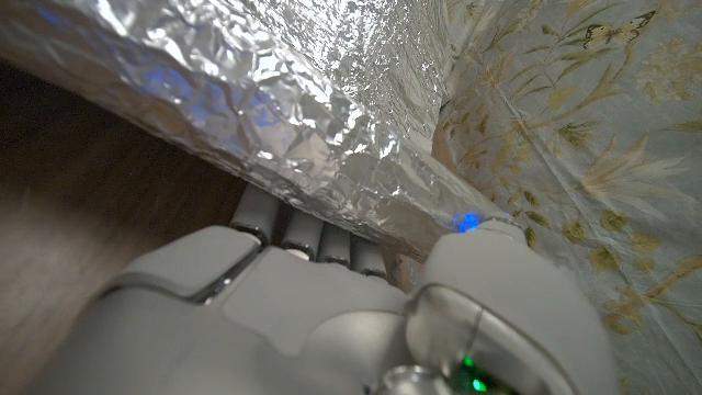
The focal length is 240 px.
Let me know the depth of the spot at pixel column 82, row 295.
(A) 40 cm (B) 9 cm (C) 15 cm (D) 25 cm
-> B
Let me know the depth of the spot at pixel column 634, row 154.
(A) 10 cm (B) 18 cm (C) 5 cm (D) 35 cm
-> D
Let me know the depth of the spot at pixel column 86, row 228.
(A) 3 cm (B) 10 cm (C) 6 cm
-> B
